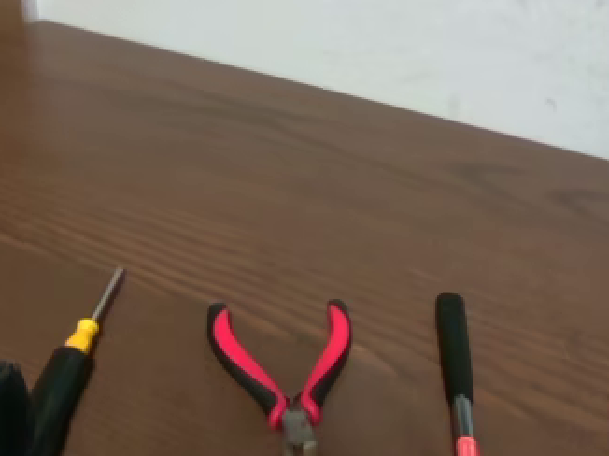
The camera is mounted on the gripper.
From the camera's view, which side of the gripper is the screwdriver located at <64, 380> not on, left or right? -> right
Would pushing the screwdriver located at <64, 380> toward the gripper mean moving it rightward in the camera's view? -> yes
